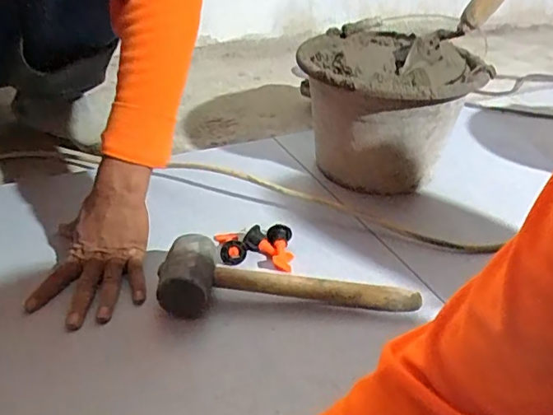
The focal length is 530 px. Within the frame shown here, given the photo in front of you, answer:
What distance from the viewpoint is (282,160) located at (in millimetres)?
950

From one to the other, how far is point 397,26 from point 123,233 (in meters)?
0.606

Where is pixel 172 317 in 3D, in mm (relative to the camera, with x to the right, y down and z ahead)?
(-117, 123, 594)

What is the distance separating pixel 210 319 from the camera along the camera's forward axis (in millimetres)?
599

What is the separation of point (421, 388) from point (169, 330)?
344 mm

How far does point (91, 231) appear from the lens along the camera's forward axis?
2.083 feet

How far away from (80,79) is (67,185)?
0.175 m

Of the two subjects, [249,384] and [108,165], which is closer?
[249,384]

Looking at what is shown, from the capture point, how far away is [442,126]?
780mm

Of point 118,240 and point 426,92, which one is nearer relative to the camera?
point 118,240

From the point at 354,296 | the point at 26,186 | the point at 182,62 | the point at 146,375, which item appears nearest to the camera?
the point at 146,375

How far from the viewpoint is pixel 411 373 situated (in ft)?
1.051

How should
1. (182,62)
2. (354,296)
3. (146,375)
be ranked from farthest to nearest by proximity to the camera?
(182,62), (354,296), (146,375)

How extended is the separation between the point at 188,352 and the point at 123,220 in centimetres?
17.7

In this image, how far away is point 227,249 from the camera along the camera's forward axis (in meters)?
0.670

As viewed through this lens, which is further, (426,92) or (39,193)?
(39,193)

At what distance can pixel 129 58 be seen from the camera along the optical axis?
0.611 meters

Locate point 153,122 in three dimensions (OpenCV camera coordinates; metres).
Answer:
(-0.150, -0.104, 0.647)

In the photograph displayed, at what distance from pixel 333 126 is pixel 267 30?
85.8 centimetres

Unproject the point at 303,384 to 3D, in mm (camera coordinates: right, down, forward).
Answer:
(27, 180, 537)

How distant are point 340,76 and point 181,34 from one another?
0.227m

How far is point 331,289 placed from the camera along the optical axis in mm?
608

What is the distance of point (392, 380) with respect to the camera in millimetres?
321
